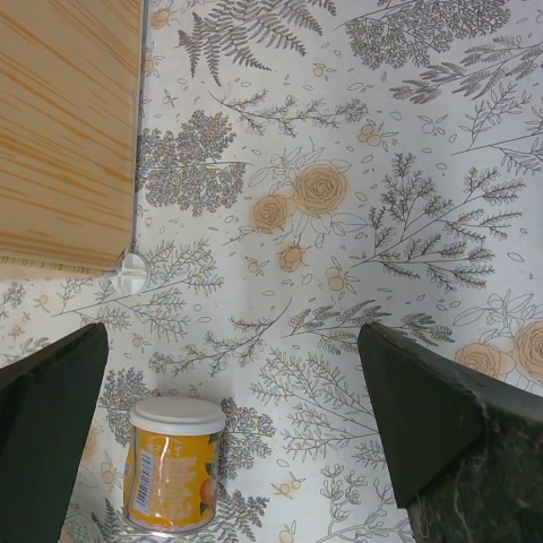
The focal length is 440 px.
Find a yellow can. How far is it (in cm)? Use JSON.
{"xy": [170, 472], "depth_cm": 27.9}
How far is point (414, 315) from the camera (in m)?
0.299
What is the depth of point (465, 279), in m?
0.291
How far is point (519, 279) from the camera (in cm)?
28.0
